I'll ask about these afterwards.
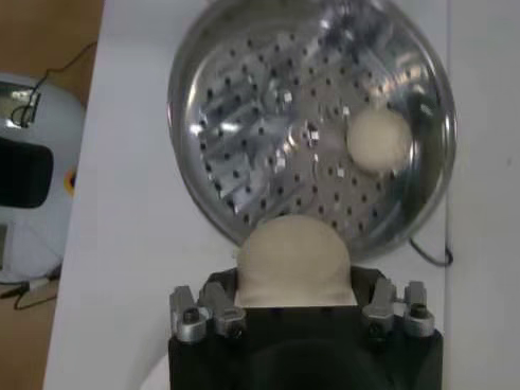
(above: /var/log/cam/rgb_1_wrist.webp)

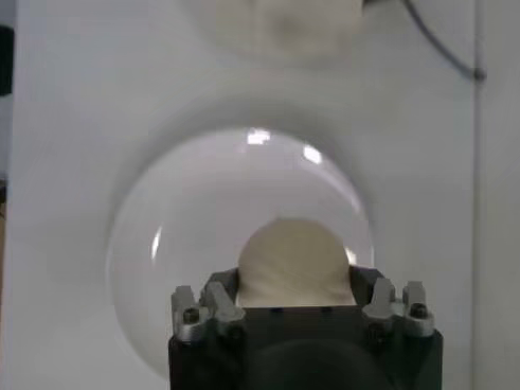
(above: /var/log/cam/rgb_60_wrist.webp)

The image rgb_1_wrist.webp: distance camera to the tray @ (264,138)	40.5 centimeters
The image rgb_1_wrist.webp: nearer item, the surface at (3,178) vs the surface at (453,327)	The surface at (453,327)
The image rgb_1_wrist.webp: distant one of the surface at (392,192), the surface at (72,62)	The surface at (72,62)
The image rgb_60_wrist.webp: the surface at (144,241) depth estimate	41.1 centimeters
